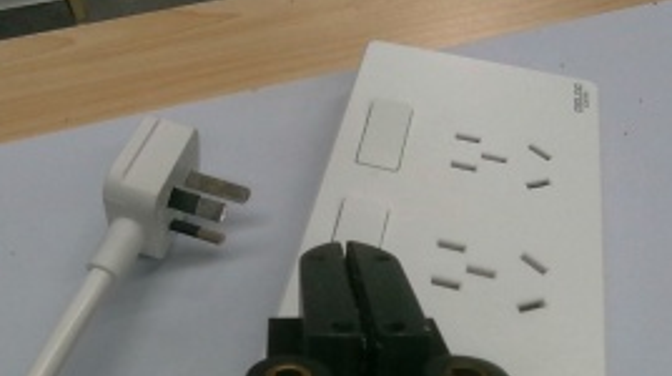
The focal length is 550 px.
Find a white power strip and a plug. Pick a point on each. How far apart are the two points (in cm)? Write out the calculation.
White power strip: at (462, 184), depth ≈ 16.9 cm
Plug: at (161, 194), depth ≈ 15.8 cm
Difference across the image ≈ 9.1 cm
Depth difference = 16.9 - 15.8 = 1.1 cm
Distance = sqrt(difference across the image^2 + depth difference^2) = sqrt(9.1^2 + 1.1^2) = 9.2 cm
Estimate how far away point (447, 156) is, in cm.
17.5
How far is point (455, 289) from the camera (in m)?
0.149
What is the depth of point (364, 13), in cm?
29.0
